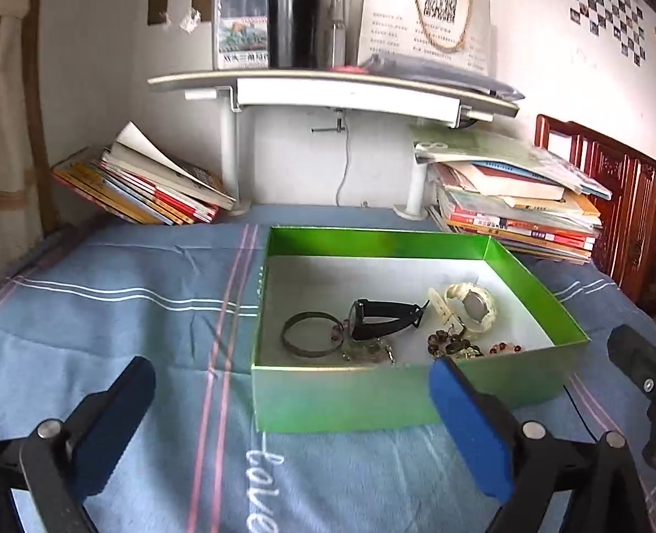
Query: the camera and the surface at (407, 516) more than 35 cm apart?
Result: no
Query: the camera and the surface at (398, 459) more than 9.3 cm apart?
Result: yes
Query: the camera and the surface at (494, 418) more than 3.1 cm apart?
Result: yes
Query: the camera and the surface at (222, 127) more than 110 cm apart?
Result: no
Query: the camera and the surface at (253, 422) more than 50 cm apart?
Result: no
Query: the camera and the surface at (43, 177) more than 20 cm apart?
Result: yes
